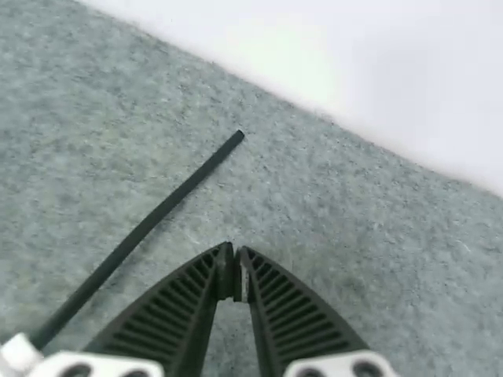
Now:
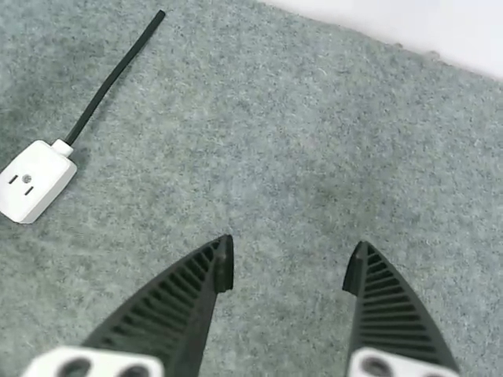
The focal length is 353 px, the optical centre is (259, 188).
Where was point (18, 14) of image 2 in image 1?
[24, 100]
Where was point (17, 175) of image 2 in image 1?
out of view
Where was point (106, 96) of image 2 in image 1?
[135, 249]
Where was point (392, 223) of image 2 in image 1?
out of view
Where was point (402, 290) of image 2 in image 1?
on the gripper
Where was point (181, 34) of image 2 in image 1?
[264, 166]
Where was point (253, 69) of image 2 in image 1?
[364, 229]
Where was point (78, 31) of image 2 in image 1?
[113, 141]
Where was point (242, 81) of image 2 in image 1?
[349, 246]
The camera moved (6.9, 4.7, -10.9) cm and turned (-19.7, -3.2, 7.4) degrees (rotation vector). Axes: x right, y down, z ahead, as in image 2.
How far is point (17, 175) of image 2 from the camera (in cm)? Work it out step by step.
In image 1: out of view, so can't triangulate
Depth ≈ 22.4 cm
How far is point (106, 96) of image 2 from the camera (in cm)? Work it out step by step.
In image 1: (135, 249)
Lens distortion: small
Corrected for the turn = (135, 249) rotated by (19.7, 3.2, -7.4) degrees = (158, 141)
Shift in x = 158 - 106 = 52 px
Pixels from centre = 158 - 259 = -101 px
Depth = (focal length * move right - pixels from centre * move ahead) / shift = (353 * 6.9 - (-101) * (-10.9)) / 52 = (2435.7 - 1100.9) / 52 = 1334.8 / 52 = 25.7 cm
